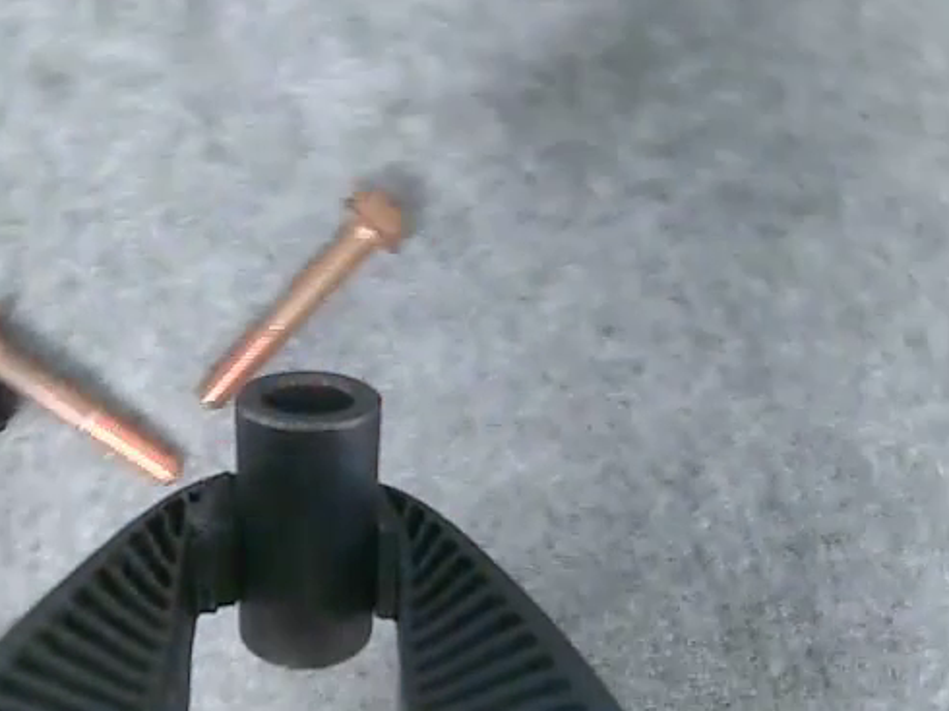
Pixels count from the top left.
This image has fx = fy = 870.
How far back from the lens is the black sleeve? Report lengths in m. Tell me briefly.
Roughly 0.105 m from the viewpoint.
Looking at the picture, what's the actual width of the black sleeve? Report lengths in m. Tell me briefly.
It measures about 0.019 m.
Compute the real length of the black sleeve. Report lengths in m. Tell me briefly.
I make the black sleeve about 0.040 m.
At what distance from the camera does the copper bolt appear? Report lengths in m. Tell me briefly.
The copper bolt sits about 0.238 m away.
